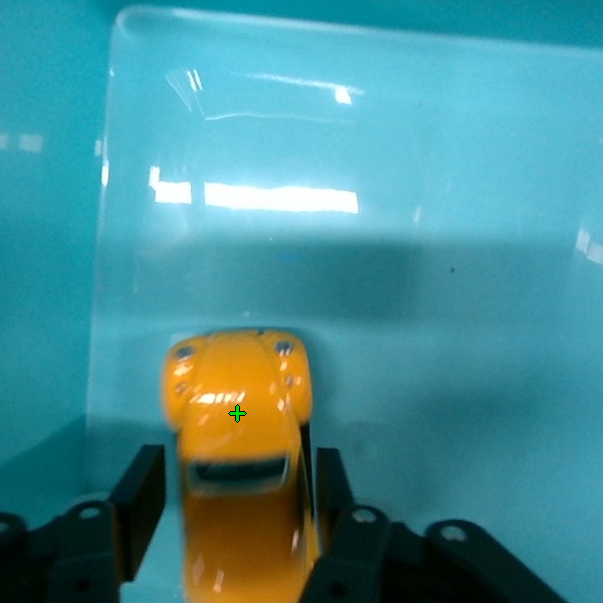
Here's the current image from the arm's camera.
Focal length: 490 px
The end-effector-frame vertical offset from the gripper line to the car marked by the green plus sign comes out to 3 cm up.
